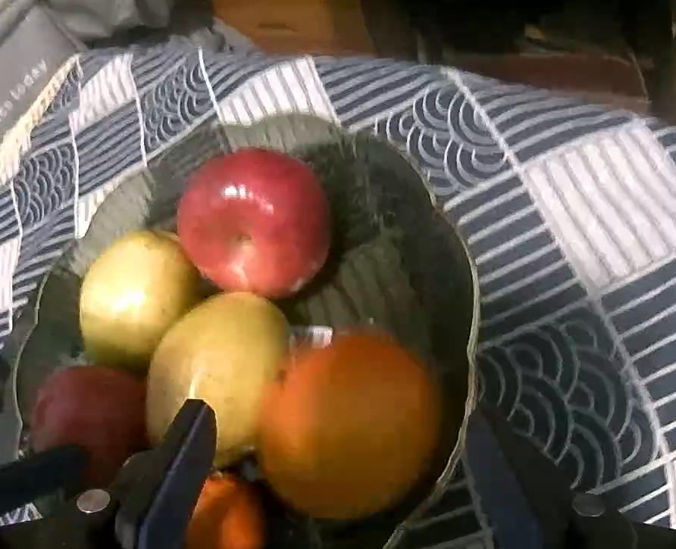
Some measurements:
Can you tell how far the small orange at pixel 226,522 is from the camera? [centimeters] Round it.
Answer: 16
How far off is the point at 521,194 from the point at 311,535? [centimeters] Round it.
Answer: 18
